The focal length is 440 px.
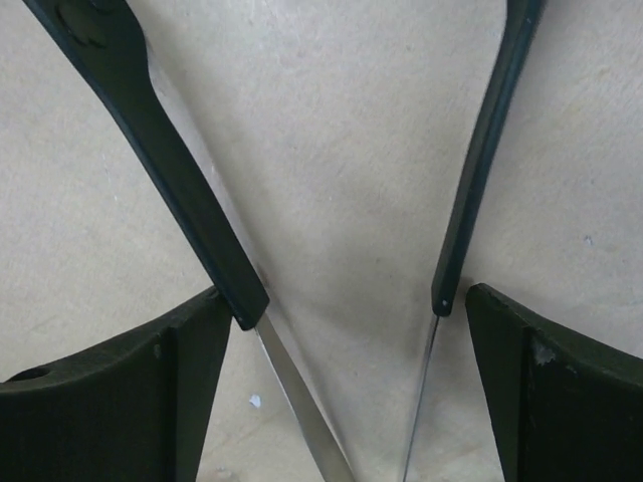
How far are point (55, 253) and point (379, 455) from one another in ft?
0.502

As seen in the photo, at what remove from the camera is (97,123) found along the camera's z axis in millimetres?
157

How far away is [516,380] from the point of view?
10.2 cm

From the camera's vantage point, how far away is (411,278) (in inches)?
5.93

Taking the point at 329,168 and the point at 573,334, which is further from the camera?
the point at 329,168

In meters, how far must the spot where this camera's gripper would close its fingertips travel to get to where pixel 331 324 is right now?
0.020

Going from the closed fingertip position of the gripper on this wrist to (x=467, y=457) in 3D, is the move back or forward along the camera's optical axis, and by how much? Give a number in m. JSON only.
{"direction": "forward", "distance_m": 0.019}

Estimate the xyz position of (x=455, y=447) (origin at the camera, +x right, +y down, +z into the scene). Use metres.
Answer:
(0.054, 0.082, 0.168)

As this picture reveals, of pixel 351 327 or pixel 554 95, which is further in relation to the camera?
pixel 351 327

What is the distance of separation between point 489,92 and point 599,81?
0.104 feet

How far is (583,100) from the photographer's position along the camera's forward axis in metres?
0.123

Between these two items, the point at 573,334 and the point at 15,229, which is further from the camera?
the point at 15,229

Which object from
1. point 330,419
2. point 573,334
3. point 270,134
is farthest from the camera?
point 330,419

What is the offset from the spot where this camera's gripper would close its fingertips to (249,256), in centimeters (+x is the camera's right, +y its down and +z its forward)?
(-3.6, -1.2, 1.2)

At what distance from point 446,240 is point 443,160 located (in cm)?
2.6

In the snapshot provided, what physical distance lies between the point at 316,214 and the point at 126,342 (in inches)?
2.94

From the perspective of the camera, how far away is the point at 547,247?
0.452 ft

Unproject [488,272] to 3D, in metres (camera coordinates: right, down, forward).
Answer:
(0.057, 0.011, 0.144)

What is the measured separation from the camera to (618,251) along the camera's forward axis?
13.4 centimetres

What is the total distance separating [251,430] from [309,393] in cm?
3.4

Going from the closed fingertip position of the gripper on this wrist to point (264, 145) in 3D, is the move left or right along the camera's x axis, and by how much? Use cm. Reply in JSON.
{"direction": "left", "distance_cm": 2.8}

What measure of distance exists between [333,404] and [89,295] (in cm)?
10.7

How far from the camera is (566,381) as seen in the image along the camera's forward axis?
0.254 feet

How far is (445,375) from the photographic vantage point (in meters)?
0.159

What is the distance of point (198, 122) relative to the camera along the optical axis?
149mm

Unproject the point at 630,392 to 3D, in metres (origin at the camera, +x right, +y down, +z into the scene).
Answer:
(0.045, 0.022, 0.059)

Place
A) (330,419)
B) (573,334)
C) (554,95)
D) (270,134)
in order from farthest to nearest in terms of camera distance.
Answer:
1. (330,419)
2. (270,134)
3. (554,95)
4. (573,334)
